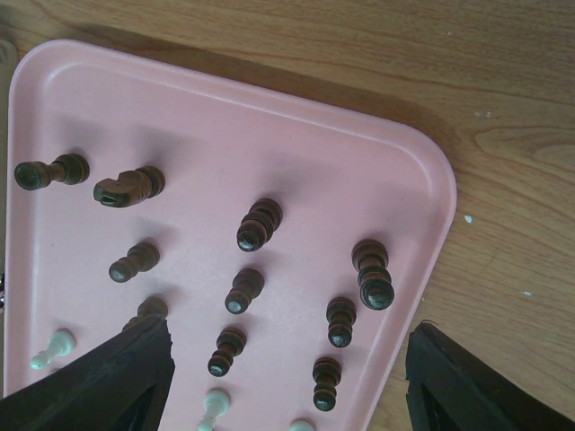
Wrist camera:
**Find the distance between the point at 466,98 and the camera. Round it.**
15 centimetres.

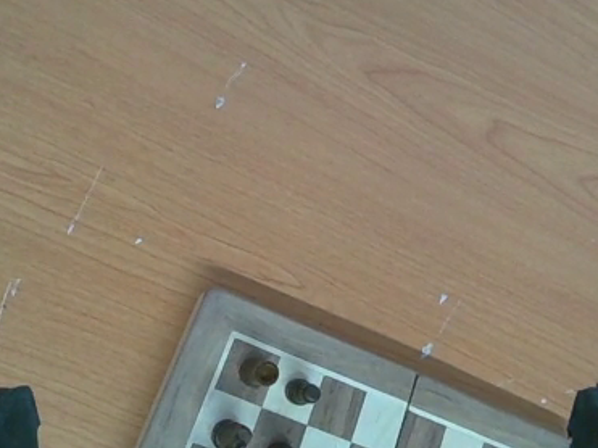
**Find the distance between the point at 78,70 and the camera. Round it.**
39 centimetres.

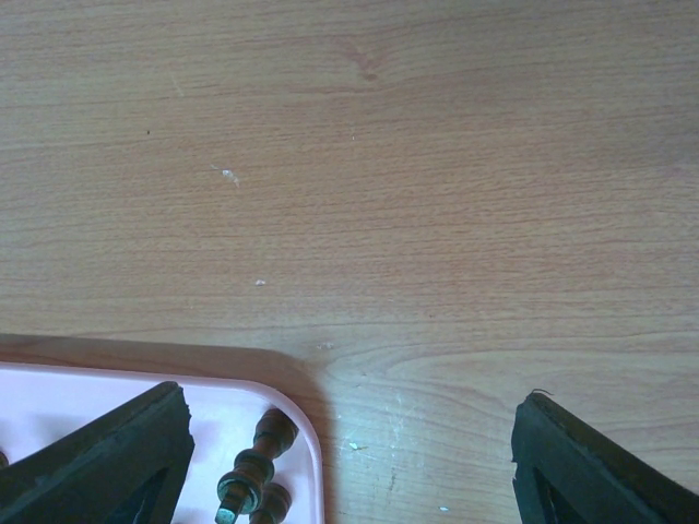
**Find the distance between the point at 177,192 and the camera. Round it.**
18 centimetres.

